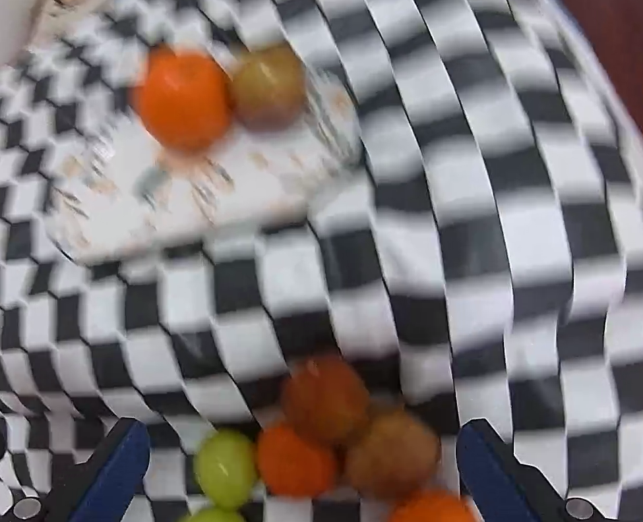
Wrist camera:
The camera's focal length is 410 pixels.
point x=437, y=444 range from camera - 234 millimeters
point x=408, y=248 depth estimate - 231 millimeters
d(point x=46, y=175, point x=585, y=372) - 482 millimeters
point x=570, y=335 depth - 227 millimeters
farther from lens, point x=636, y=287 or point x=46, y=175 - Point x=46, y=175
Euclidean distance point x=403, y=451 to point x=636, y=287 - 181 millimeters
depth reading for point x=403, y=451 - 225 millimeters
